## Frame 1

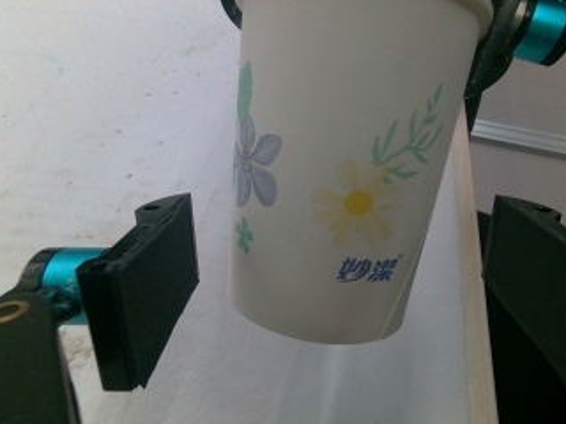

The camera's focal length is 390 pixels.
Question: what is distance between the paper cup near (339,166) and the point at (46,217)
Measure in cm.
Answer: About 20.8cm.

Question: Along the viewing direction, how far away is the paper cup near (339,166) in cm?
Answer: Close to 7.8cm.

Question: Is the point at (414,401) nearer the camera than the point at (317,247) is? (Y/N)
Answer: N

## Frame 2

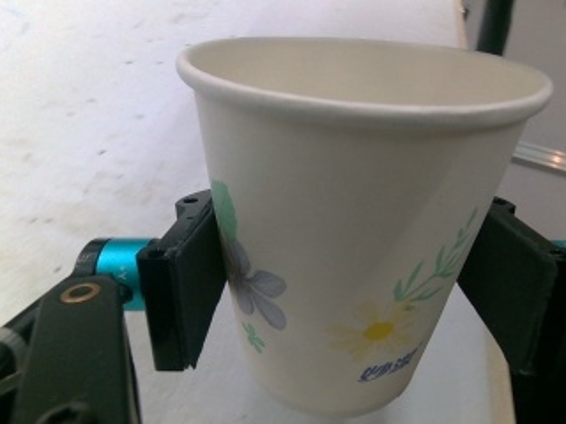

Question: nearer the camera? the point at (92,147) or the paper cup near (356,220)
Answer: the paper cup near (356,220)

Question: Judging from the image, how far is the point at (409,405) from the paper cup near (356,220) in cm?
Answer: Looks like 11.6cm.

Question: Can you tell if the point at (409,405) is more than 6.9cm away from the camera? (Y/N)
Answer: Y

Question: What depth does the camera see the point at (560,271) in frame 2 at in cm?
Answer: The camera is 6.5cm from the point at (560,271) in frame 2.

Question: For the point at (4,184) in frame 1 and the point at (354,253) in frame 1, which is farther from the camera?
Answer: The point at (4,184) in frame 1 lies farther out.

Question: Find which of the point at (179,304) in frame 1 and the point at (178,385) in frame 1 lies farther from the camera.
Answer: I think the point at (178,385) in frame 1.

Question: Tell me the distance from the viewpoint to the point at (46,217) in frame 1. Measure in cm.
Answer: I'd estimate 22.6cm.

